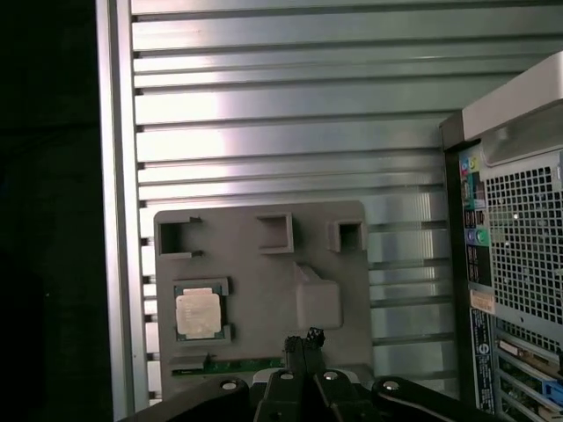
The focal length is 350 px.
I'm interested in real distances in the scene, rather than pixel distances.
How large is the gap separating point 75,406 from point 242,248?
48.00 inches

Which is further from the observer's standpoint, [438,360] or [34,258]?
[34,258]

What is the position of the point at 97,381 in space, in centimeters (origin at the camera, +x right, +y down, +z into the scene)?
(-62.6, 56.6, 117.8)

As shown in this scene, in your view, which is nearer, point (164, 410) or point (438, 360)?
point (164, 410)

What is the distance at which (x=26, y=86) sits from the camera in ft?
3.942

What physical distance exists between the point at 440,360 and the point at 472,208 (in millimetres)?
163

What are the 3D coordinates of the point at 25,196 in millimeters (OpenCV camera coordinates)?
(-885, -67, 1198)

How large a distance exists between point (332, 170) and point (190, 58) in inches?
7.61

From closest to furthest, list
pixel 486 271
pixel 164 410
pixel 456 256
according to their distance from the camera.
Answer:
pixel 164 410 < pixel 486 271 < pixel 456 256

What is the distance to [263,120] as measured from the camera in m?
0.370

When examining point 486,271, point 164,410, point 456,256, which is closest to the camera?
point 164,410

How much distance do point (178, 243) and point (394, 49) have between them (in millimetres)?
308

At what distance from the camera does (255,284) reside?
0.358m

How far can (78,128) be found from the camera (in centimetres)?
120.0

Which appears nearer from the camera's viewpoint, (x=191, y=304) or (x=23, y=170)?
(x=191, y=304)

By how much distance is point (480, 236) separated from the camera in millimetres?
326

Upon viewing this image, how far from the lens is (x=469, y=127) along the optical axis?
30.8 centimetres

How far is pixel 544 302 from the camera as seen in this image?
25.2cm

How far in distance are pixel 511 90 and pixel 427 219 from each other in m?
0.152

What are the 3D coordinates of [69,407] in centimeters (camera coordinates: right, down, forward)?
(-71.8, 65.4, 117.5)

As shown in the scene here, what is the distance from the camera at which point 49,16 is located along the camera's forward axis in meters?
1.206

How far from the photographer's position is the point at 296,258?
14.14 inches

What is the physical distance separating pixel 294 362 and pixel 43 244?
52.85 inches
